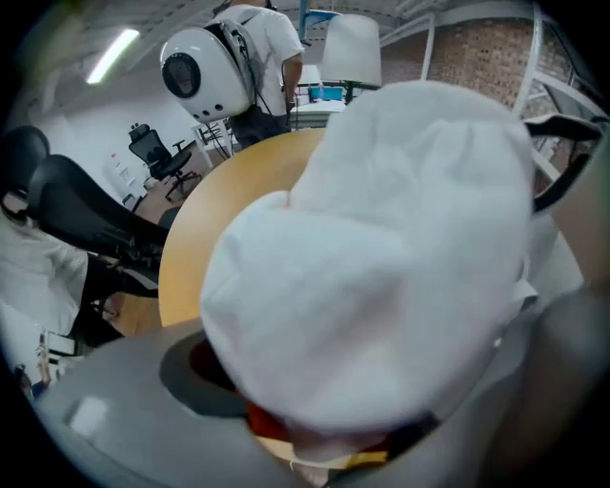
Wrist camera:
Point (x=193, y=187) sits 1.7 m from the camera.
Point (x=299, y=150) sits 0.4 m from the camera.
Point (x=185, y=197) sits 1.6 m from the camera.
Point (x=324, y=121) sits 0.9 m from the camera.
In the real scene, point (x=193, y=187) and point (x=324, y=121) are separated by 2.0 m, point to point.
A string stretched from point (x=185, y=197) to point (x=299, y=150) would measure 2.0 m.
